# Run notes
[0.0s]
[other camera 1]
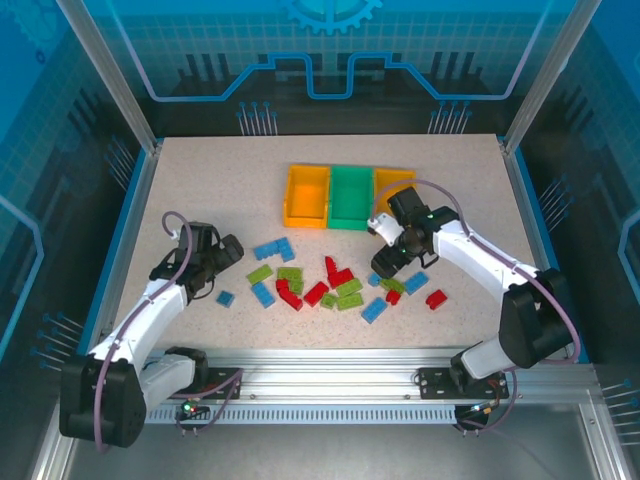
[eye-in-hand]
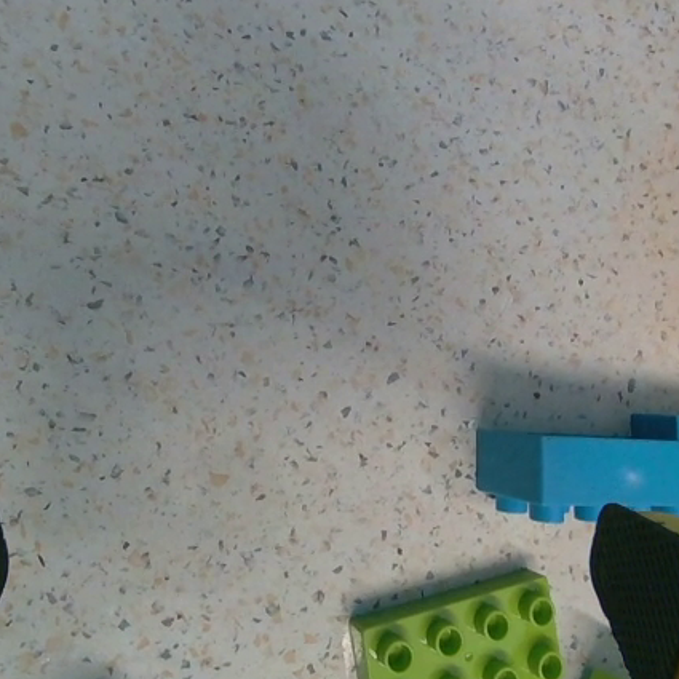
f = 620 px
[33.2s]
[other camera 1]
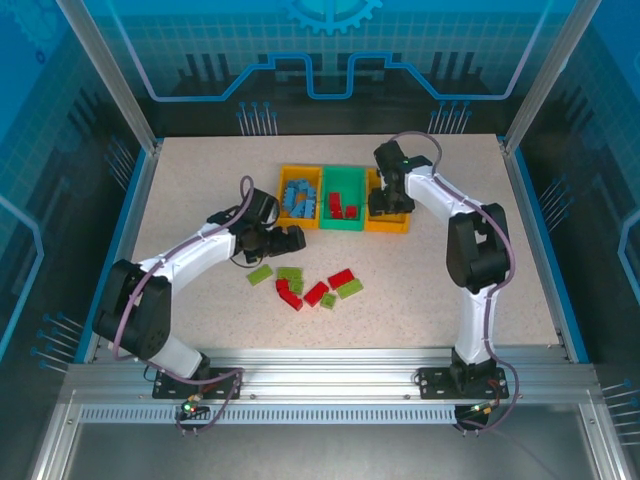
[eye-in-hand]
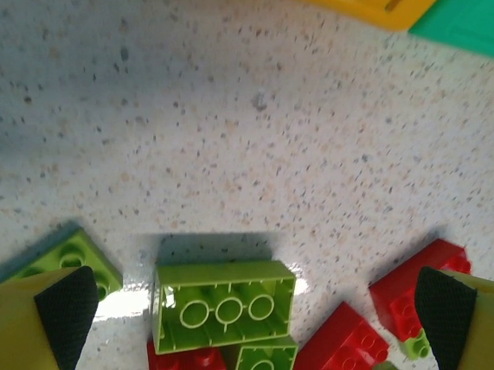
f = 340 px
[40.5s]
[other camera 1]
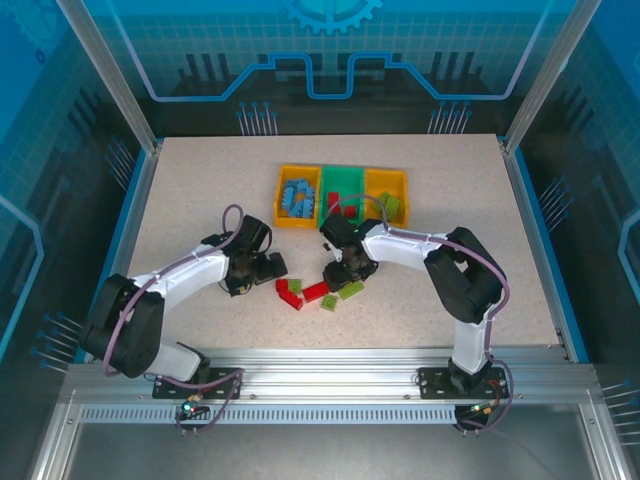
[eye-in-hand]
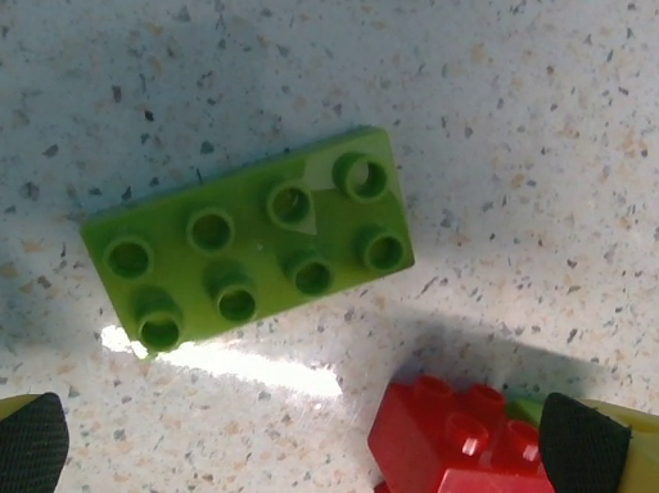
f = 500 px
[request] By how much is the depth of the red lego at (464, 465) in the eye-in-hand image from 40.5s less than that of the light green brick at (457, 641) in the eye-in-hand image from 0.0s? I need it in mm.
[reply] 72 millimetres
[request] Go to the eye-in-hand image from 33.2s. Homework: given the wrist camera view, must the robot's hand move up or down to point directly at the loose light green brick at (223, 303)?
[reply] down
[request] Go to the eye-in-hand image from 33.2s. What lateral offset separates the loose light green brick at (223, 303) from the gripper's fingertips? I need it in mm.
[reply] left: 15 millimetres
